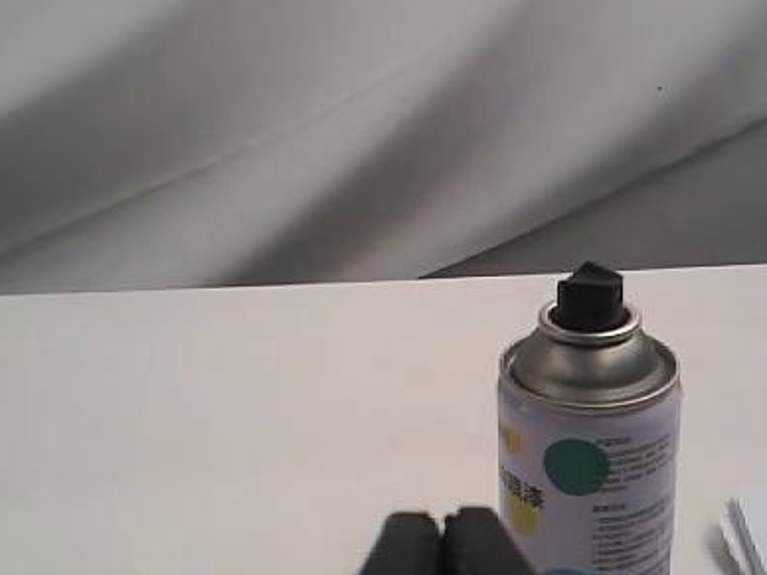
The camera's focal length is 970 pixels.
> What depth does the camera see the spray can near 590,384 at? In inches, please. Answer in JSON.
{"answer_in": 11.3}
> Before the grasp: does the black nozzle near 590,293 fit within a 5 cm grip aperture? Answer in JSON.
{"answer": true}
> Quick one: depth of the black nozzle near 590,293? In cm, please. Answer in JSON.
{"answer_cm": 29.5}
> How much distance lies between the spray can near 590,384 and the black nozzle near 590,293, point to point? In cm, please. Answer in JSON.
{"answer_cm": 2.9}
